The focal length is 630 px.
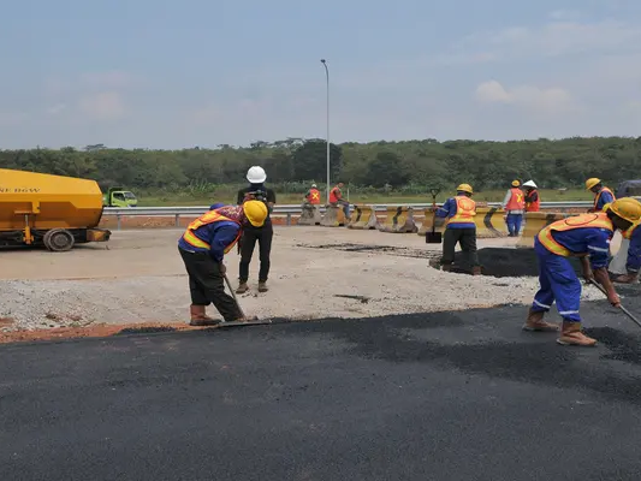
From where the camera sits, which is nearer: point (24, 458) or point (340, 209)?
point (24, 458)

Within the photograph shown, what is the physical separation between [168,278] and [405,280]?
3309 mm

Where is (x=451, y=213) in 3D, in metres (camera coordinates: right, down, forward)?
(1.94, -0.40, 9.65)

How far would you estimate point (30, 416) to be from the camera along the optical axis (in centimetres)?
371

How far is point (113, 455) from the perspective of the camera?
3.27 m

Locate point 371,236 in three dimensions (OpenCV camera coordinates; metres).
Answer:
(1.30, -0.11, 16.69)

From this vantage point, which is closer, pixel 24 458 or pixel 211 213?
pixel 24 458

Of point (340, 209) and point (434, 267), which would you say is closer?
point (434, 267)

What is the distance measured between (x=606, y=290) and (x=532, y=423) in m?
2.21

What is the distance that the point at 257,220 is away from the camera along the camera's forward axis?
20.3 ft

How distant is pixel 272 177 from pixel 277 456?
202 ft

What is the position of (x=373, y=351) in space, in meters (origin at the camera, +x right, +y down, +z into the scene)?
(0.44, 0.93, 5.36)

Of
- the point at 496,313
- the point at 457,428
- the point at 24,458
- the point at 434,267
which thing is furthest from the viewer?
the point at 434,267

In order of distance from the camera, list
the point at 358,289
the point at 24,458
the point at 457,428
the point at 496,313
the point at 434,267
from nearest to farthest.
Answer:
the point at 24,458 → the point at 457,428 → the point at 496,313 → the point at 358,289 → the point at 434,267

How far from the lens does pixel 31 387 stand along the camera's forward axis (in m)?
4.19

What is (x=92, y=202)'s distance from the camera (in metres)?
12.9

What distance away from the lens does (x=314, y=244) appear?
14.5 meters

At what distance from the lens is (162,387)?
430cm

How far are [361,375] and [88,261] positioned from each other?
795cm

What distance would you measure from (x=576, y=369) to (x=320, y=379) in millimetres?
1980

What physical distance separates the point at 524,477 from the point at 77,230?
457 inches

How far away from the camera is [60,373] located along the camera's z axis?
4499 mm

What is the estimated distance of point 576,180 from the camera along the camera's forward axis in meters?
65.0
